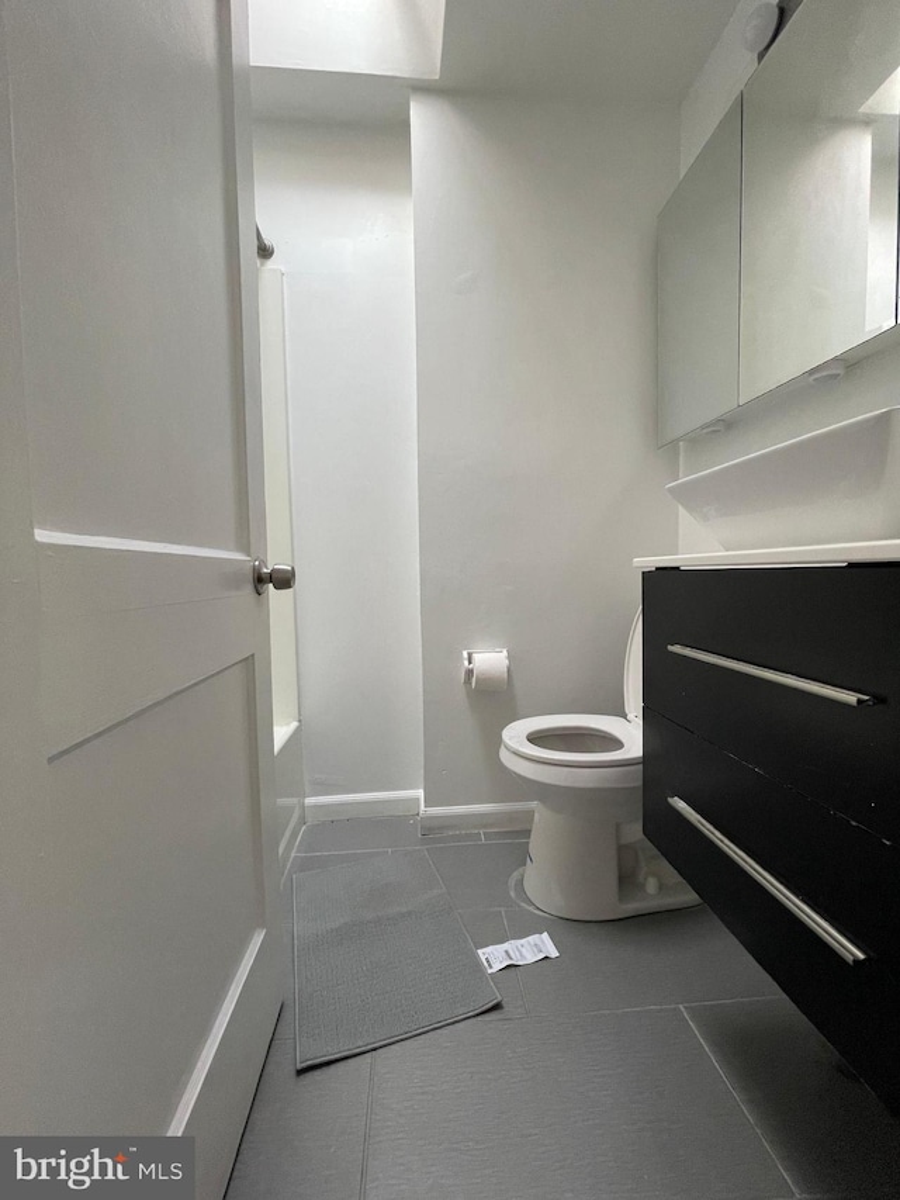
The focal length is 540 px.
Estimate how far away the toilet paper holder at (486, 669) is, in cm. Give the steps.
Edge pixels: (462, 669), (509, 669)
Real size ≈ 15.6 cm
Apparent size = 509 − 462 = 47 px
Distance = focal length × real size / apparent size = 540 × 15.6 / 47 = 179.2 cm
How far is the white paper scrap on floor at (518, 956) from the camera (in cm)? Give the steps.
Edge pixels: (481, 961), (554, 944)
Real size ≈ 17.2 cm
Apparent size = √((554 − 481)² + (961 − 944)²) = 75 px
Distance = focal length × real size / apparent size = 540 × 17.2 / 75 = 123.8 cm
